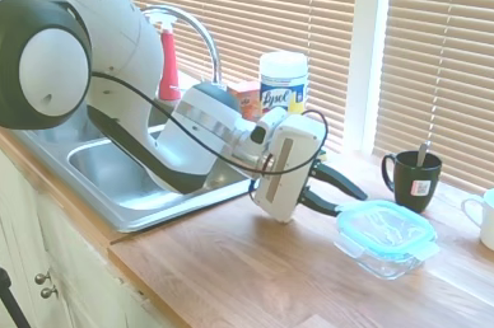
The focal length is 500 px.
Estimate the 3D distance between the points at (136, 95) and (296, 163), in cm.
29.6
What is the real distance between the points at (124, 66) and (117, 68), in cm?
0.8
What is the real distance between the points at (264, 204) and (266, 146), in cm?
12.3
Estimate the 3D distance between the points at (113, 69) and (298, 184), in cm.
37.4
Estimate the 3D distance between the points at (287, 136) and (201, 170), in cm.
14.7
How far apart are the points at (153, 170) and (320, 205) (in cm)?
28.6
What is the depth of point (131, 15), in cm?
56.1
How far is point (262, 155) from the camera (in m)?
0.828
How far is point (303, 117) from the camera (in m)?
0.794
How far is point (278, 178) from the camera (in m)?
0.849
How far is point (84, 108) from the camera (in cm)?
61.4
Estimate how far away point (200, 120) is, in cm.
74.6
